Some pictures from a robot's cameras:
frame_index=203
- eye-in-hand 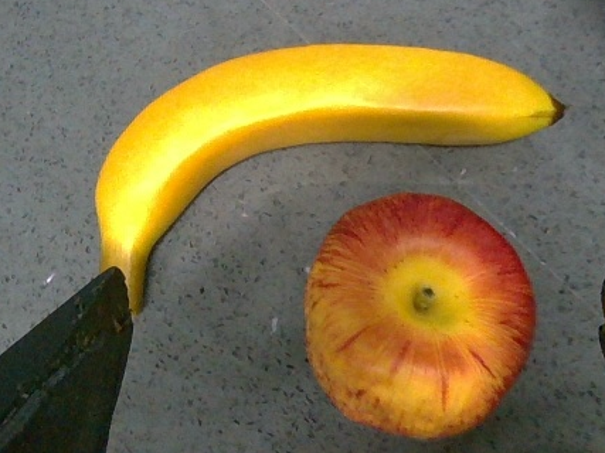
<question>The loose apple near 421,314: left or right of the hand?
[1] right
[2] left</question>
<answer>1</answer>
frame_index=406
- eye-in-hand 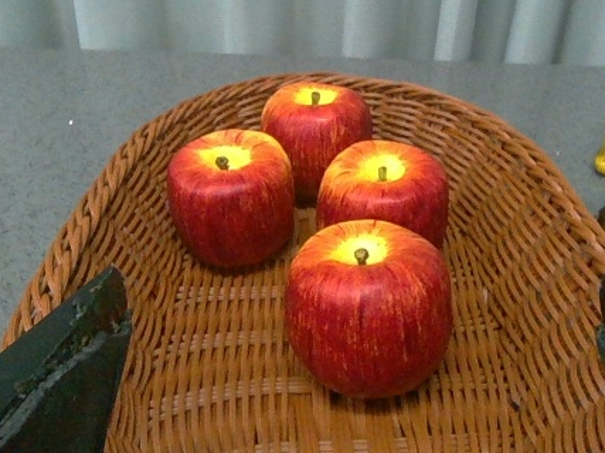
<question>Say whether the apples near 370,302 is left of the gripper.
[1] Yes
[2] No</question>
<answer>2</answer>
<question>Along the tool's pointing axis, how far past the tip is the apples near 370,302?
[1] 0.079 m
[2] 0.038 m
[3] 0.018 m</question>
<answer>1</answer>
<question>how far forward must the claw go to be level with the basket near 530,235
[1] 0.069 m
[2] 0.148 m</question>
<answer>2</answer>
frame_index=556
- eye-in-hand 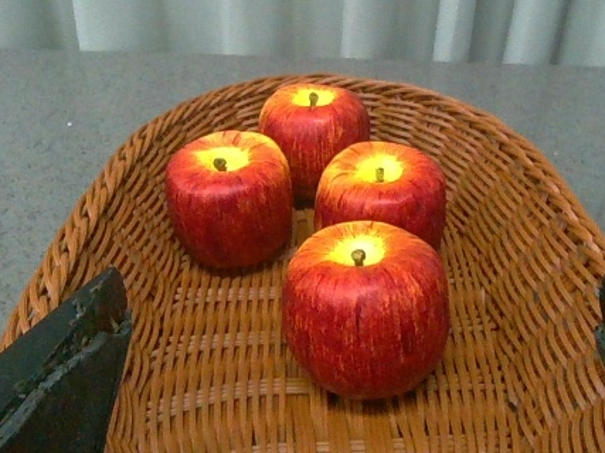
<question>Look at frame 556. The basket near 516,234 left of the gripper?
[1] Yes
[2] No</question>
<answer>2</answer>
